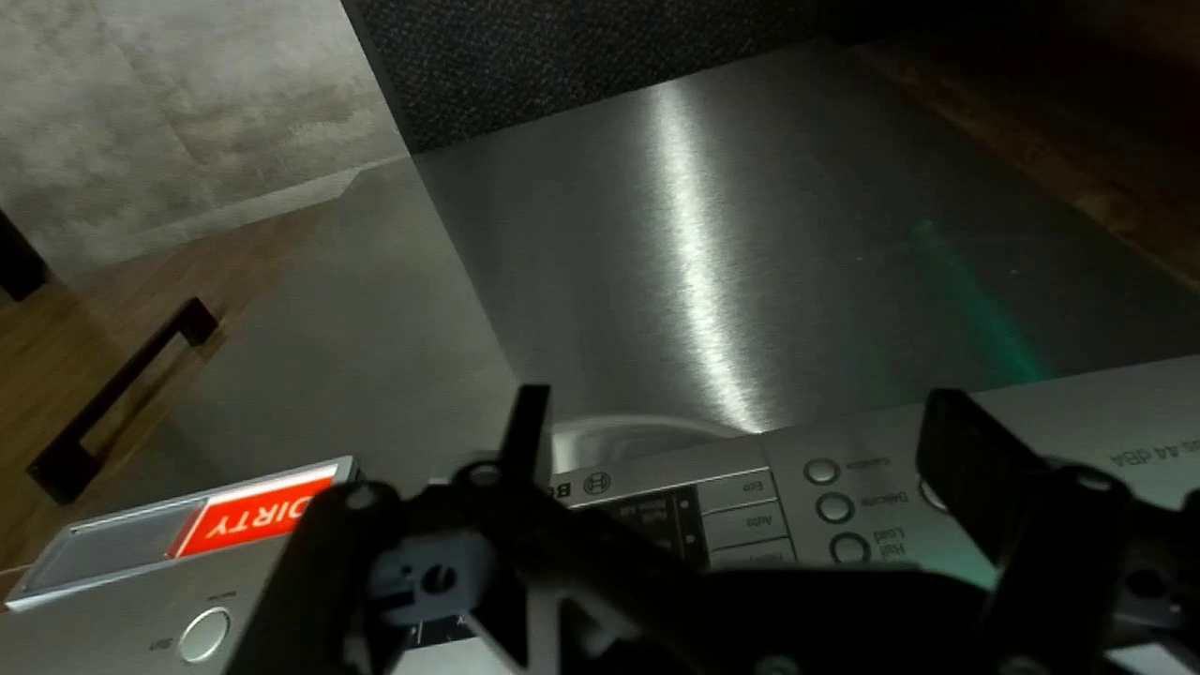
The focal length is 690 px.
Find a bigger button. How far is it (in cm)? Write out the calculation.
Location: (752, 523)
Opposite edges: (705, 533), (782, 518)
Size in pixels = √((782 - 705)² + (533 - 518)²) = 78 px
Physical size ≈ 2.9 cm
Distance = focal length × physical size / size in pixels = 690 × 2.9 / 78 = 25.7 cm
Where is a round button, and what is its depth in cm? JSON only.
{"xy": [206, 631], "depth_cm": 28.5}
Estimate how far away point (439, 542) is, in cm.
11.1
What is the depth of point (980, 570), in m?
0.22
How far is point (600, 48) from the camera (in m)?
0.87
